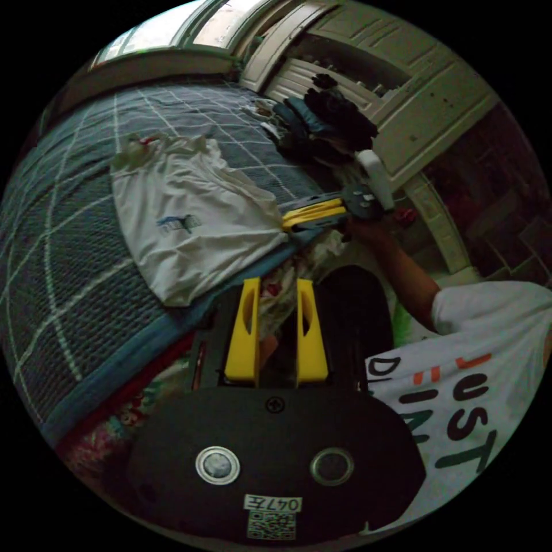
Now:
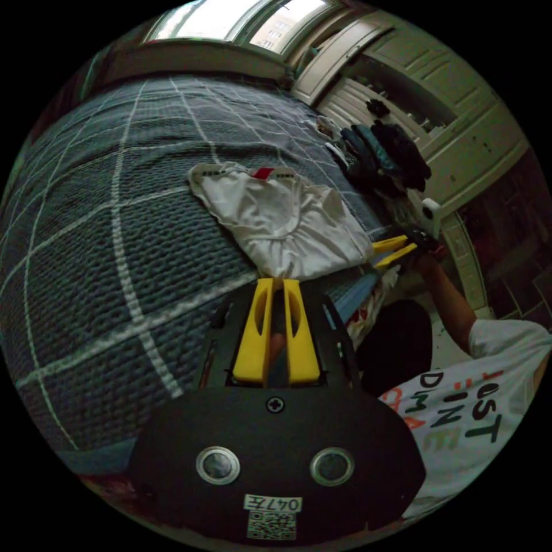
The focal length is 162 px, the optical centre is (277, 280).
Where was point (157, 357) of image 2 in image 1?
[63, 336]
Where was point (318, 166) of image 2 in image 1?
[241, 146]
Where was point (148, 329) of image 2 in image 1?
[57, 317]
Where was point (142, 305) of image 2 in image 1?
[57, 300]
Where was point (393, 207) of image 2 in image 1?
[341, 174]
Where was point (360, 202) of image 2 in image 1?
[293, 172]
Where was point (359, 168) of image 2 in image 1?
[290, 139]
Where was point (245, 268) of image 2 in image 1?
[117, 260]
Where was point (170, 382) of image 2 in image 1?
[70, 354]
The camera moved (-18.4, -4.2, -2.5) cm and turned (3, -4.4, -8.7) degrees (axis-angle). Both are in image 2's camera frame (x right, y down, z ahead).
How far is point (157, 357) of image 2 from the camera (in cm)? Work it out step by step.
Match in image 1: (63, 336)
Lens distortion: too large to triangulate
Depth by eye ≈ 12.9 cm
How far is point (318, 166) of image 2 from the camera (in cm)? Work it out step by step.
Match in image 1: (241, 146)
Lens distortion: too large to triangulate
Depth by eye ≈ 54.1 cm
